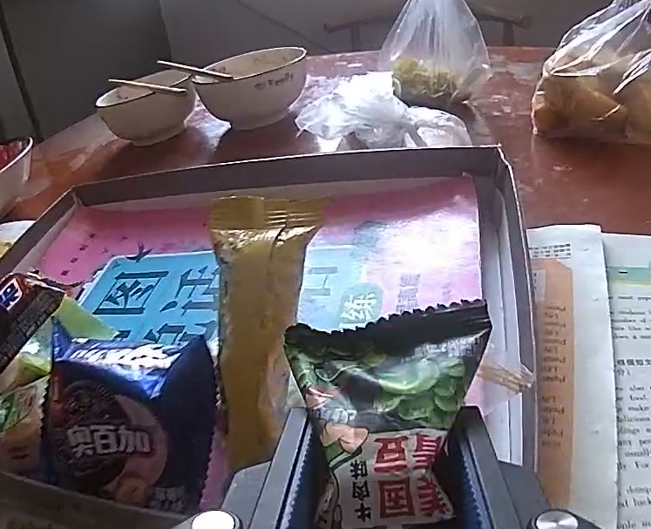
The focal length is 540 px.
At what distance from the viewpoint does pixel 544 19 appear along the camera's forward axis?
1.108m

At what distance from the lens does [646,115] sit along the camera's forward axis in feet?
1.075

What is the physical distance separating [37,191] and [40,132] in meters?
0.527

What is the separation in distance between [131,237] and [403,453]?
11.22 inches

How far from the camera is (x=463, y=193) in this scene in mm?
282

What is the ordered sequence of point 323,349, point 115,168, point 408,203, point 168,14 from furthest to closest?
point 168,14, point 115,168, point 408,203, point 323,349

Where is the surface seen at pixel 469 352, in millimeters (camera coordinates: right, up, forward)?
(32, -19, 114)

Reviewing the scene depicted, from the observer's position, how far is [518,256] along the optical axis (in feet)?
0.688

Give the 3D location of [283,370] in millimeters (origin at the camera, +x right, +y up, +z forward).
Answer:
(-12, -31, 153)

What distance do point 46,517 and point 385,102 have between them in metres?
0.316

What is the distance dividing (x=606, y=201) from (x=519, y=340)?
6.40 inches

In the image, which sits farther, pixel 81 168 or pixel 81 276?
pixel 81 168

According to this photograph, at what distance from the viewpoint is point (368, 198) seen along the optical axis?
311 mm

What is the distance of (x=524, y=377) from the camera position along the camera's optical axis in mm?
153

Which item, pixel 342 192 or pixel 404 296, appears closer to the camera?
pixel 404 296

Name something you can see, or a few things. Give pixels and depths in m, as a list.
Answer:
- green pea packet (394, 399): 0.109 m

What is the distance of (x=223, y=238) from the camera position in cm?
16.8

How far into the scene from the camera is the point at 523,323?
182 mm
